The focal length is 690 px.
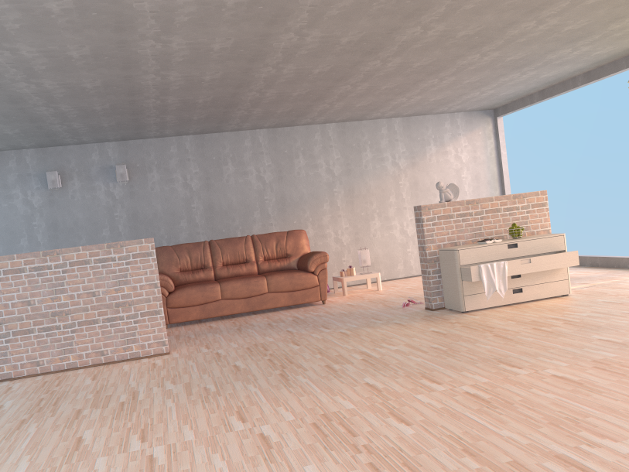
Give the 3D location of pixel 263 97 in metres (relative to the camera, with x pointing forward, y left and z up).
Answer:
(7.70, 0.56, 1.54)

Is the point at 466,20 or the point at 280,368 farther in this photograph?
the point at 466,20

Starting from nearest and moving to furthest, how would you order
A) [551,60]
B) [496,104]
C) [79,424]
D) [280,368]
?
[79,424] < [280,368] < [551,60] < [496,104]

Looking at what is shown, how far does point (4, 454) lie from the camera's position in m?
3.63

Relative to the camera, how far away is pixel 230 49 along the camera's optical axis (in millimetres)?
5573

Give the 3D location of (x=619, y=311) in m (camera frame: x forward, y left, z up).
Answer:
(5.42, -2.46, -0.61)

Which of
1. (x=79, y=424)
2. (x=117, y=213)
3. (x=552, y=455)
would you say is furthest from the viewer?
(x=117, y=213)

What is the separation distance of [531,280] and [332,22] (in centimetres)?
312

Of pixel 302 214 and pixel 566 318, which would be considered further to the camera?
pixel 302 214

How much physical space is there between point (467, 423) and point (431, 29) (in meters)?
3.64

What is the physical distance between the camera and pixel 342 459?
286 cm

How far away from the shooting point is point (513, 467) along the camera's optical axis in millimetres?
2518

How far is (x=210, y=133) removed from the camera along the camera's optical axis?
9924mm

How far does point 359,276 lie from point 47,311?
4351 mm

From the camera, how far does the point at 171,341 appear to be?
6.98 meters

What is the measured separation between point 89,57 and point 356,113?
4.88 m

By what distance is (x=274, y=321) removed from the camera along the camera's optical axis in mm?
7503

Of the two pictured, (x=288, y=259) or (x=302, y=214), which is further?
(x=302, y=214)

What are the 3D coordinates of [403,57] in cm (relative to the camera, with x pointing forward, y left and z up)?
(657, -85, 170)

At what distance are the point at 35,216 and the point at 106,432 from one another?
6.31 m

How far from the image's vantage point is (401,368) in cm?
440

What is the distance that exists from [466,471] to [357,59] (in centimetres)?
463

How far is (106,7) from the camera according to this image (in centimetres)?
430
